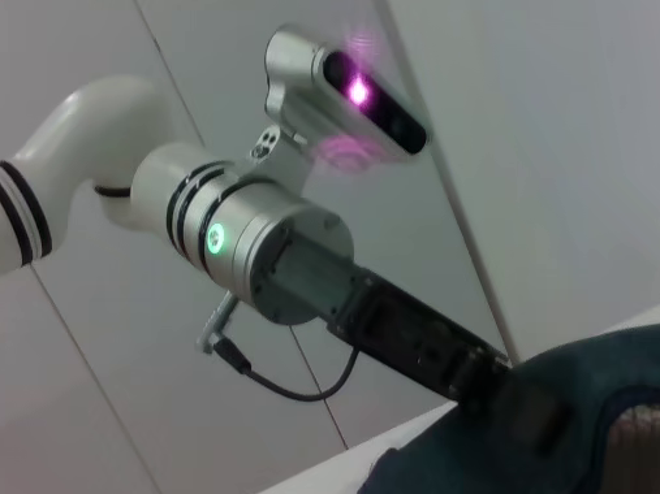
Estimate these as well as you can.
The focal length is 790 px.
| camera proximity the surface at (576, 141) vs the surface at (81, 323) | surface at (576, 141) |
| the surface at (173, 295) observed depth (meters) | 1.47 |
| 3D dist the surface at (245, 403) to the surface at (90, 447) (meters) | 0.32 |
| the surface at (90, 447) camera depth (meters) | 1.56 |
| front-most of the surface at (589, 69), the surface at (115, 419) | surface at (589, 69) |
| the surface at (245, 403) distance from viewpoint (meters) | 1.54 |
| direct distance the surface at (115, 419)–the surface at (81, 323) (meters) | 0.21 |
